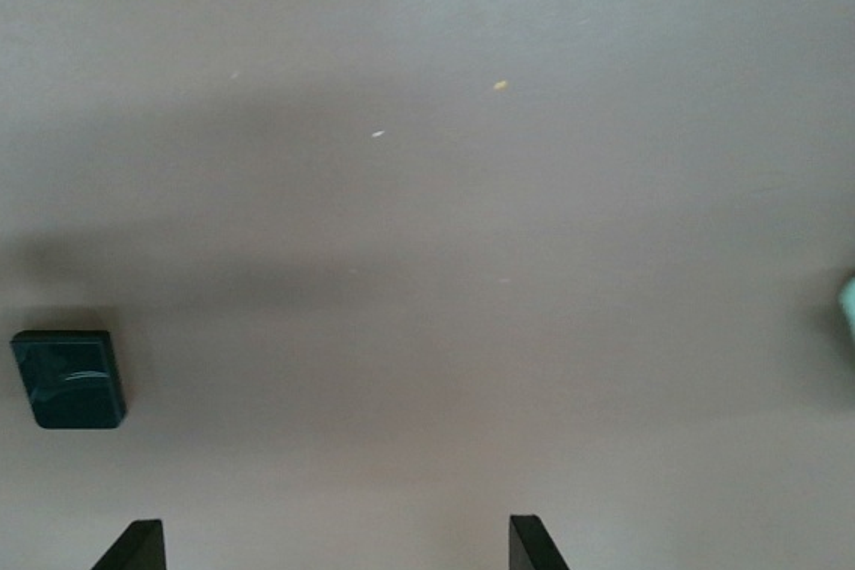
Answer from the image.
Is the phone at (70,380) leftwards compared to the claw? yes
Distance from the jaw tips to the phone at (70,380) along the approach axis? 11.2 in
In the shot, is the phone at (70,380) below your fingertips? no
